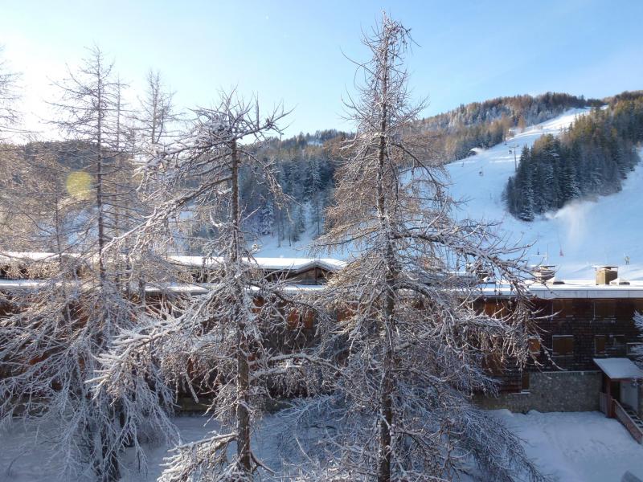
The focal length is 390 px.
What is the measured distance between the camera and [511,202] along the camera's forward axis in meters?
58.4

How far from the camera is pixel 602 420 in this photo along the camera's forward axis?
1551cm

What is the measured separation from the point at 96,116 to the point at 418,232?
840 centimetres

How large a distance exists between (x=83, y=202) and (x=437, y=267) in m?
8.34

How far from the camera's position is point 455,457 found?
4359 millimetres

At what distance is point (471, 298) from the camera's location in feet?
16.1

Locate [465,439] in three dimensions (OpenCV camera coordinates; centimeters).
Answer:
(378, 521, 1021)

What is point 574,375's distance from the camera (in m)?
16.4

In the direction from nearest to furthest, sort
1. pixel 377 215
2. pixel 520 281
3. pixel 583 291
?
pixel 520 281 → pixel 377 215 → pixel 583 291

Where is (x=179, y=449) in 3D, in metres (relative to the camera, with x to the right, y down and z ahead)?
(-1.64, 2.42, 4.52)

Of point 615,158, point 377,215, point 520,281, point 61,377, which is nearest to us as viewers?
point 520,281

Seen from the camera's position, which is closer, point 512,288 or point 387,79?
point 512,288

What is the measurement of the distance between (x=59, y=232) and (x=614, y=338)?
20599 mm

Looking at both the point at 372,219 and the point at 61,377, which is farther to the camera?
the point at 61,377

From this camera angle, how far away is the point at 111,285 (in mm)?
8812

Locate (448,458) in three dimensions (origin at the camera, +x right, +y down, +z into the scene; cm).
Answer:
(135, 230, 412)

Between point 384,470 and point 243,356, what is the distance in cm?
220

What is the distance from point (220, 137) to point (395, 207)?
2.37 meters

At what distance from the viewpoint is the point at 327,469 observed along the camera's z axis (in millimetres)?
4523

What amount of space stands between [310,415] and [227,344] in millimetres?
7414

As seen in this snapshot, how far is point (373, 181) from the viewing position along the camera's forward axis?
5352 mm

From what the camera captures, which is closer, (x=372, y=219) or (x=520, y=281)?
(x=520, y=281)

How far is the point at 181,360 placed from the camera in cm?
451
